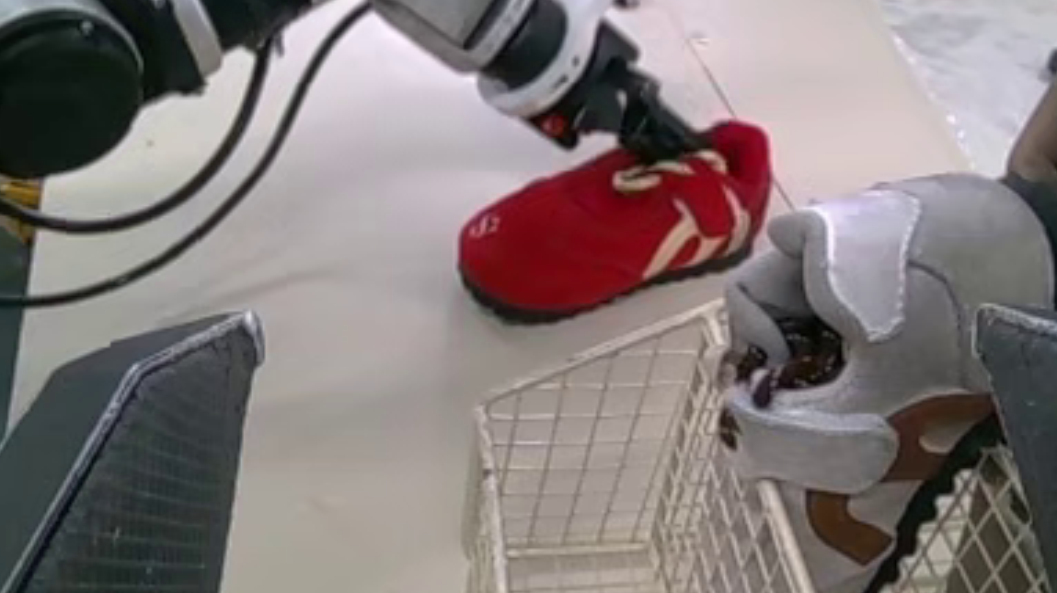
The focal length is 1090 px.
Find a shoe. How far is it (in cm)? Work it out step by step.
Position in the image: (616, 227)
Opposite edges: (598, 158), (637, 288)
Size in the image = √((637 − 598)² + (288 − 158)²) = 136 px
Actual size ≈ 6.4 cm
Distance from the camera = focal length × actual size ÷ size in the image = 1090 × 6.4 ÷ 136 = 51.3 cm
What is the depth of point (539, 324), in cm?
49.6
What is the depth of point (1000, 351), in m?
0.100
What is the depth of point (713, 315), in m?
0.307
